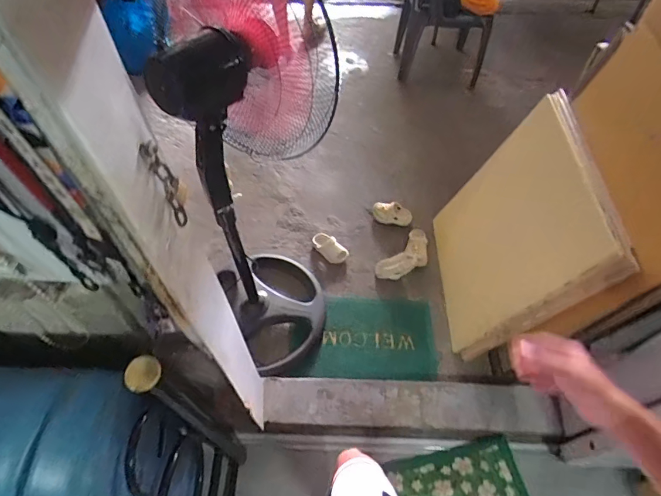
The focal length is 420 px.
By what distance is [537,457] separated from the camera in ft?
4.218

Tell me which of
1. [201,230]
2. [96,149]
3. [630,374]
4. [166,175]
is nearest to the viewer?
[96,149]

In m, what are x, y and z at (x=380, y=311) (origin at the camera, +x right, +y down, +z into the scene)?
(0.186, 0.237, 1.580)

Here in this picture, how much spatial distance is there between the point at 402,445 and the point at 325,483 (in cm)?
26.7

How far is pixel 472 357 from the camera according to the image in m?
1.412

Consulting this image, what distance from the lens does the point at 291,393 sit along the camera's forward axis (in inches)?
52.50

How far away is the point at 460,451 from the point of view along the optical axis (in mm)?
1302

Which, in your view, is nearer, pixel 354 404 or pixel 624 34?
pixel 624 34

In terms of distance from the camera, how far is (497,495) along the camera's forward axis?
4.012 ft

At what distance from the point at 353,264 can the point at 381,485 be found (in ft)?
3.520

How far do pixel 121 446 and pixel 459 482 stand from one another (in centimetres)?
101.0

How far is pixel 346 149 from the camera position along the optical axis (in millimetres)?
2163

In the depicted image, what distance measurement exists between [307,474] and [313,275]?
0.694 metres

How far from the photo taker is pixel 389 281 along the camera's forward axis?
65.00 inches

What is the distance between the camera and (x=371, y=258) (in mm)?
1725

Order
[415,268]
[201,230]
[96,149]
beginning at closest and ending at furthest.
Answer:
[96,149]
[415,268]
[201,230]

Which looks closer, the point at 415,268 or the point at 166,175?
the point at 166,175

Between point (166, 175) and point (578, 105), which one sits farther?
point (578, 105)

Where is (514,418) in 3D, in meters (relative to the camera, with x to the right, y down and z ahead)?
(0.562, 0.521, 1.282)

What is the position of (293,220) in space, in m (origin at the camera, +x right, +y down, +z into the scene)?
(-0.162, -0.121, 1.861)

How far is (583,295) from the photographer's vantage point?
1.050 metres

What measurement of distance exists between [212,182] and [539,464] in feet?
4.131

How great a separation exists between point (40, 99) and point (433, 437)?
1.344 m
